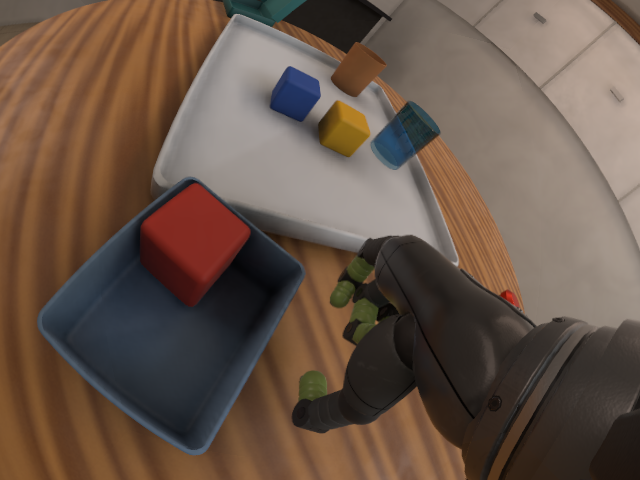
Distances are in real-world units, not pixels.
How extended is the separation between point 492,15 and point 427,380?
100.67 inches

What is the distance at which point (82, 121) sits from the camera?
0.580 ft

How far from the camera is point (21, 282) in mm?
105

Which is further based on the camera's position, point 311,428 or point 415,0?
point 415,0

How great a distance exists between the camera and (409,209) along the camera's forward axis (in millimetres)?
395

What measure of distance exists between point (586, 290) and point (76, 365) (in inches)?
85.79

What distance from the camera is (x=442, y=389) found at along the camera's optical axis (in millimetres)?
65

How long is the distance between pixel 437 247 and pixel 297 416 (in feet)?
1.084

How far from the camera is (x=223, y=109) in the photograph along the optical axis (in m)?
0.279

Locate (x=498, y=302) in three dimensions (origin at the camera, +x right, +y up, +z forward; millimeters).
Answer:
(57, -20, 76)

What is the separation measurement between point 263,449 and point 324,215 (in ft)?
0.710

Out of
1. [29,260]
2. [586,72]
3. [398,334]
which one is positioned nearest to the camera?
[398,334]

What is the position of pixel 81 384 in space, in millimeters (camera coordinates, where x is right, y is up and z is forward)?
(-138, -84, 106)

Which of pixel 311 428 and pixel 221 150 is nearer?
pixel 311 428

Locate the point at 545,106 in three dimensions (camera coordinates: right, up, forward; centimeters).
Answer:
(152.0, 90.0, 131.6)

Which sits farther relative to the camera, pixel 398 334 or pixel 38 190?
pixel 38 190

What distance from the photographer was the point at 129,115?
0.211m

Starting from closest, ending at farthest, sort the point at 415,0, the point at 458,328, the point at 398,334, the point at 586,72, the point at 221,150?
the point at 458,328
the point at 398,334
the point at 221,150
the point at 586,72
the point at 415,0

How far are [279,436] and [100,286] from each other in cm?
15.0

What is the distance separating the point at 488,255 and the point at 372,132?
355 mm

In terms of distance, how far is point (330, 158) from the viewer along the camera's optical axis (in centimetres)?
34.4

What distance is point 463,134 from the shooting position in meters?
1.839

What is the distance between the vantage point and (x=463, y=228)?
0.508 metres
